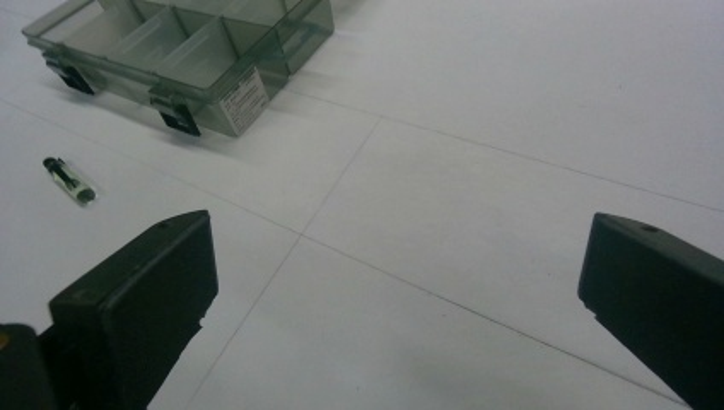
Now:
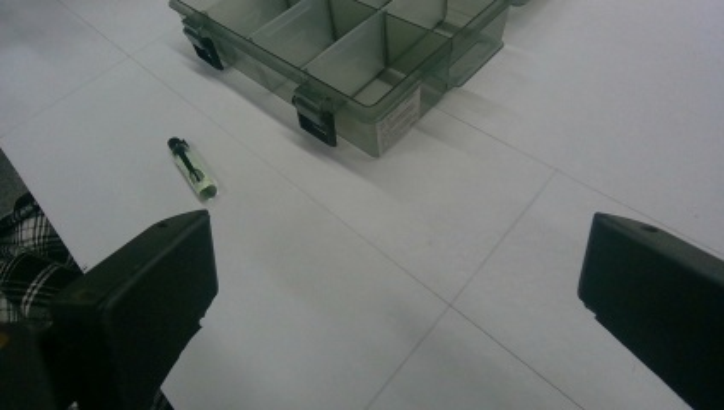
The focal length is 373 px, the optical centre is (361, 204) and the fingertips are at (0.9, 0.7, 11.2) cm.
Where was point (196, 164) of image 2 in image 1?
[73, 176]
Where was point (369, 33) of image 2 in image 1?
[212, 36]
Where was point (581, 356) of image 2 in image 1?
[405, 246]
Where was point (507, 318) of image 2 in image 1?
[347, 233]
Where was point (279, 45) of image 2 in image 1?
[136, 60]
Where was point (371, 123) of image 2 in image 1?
[214, 104]
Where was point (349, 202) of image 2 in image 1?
[214, 177]
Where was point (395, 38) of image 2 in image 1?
[240, 39]
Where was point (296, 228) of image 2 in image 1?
[169, 207]
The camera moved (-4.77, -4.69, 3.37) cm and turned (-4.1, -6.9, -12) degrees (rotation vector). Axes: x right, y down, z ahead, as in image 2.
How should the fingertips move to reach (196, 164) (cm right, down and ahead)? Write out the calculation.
In image 1: (73, 176)
Lens distortion: small
With the camera's turn undone = (73, 176) rotated by (4.1, 6.9, 12) degrees = (149, 101)
Shift in y = 101 − 164 = -63 px
Pixels from centre = 101 − 204 = -103 px
Depth = (focal length × move down − pixels from centre × move ahead) / shift = (373 × (-4.69) − (-103) × 3.37) / (-63) = (-1749.37 − (-347.11)) / (-63) = -1402.26 / (-63) = 22.3 cm
Right of the camera = (x − centre x) × depth / focal length = (196 − 361) × 22.3 / 373 = -9.9 cm
Down from the camera = (y − centre y) × depth / focal length = (164 − 204) × 22.3 / 373 = -2.4 cm
From the fingertips = (right, down, depth) − fingertips = (-9.9, -2.4, 22.3) − (0.9, 0.7, 11.2) = (-10.8, -3.1, 11.1) cm
Between the fingers? no
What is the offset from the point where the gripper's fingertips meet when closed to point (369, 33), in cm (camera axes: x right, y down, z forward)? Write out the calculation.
In image 1: (212, 36)
Lens distortion: small
With the camera's turn undone = (212, 36) rotated by (4.1, 6.9, 12) degrees = (297, -14)
Shift in x = 297 − 369 = -72 px
Pixels from centre = 297 − 361 = -64 px
Depth = (focal length × move right − pixels from centre × move ahead) / shift = (373 × (-4.77) − (-64) × 3.37) / (-72) = (-1779.21 − (-215.68)) / (-72) = -1563.53 / (-72) = 21.7 cm
Right of the camera = (x − centre x) × depth / focal length = (369 − 361) × 21.7 / 373 = 0.5 cm
Down from the camera = (y − centre y) × depth / focal length = (33 − 204) × 21.7 / 373 = -9.9 cm
From the fingertips = (right, down, depth) − fingertips = (0.5, -9.9, 21.7) − (0.9, 0.7, 11.2) = (-0.4, -10.6, 10.5) cm
Between the fingers? no
